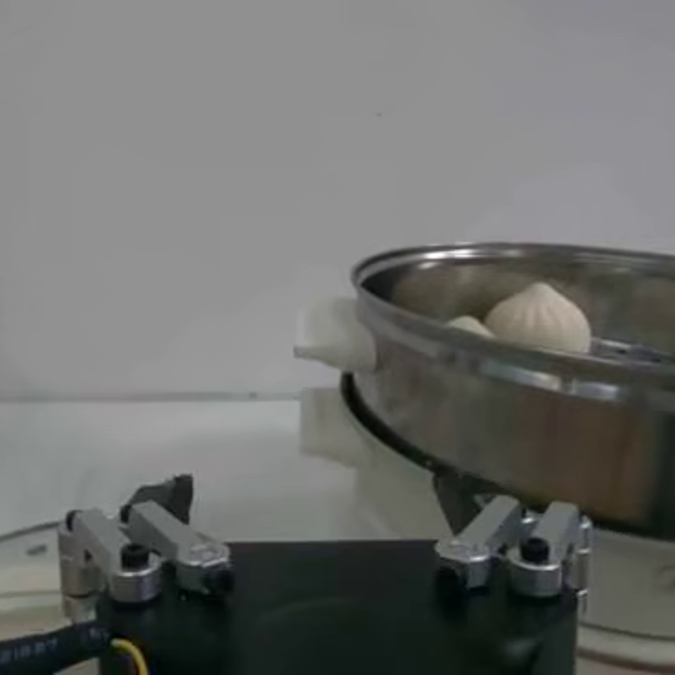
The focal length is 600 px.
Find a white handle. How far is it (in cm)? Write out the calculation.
Pixel: (334, 338)
Edges: (298, 334), (371, 334)
Span in pixels = 371 - 298 = 73 px
Actual span ≈ 4.1 cm
Distance from the camera = focal length * actual span / span in pixels = 600 * 4.1 / 73 = 33.7 cm
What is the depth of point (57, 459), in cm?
57.5
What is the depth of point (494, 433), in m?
0.266
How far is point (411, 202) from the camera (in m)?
0.658
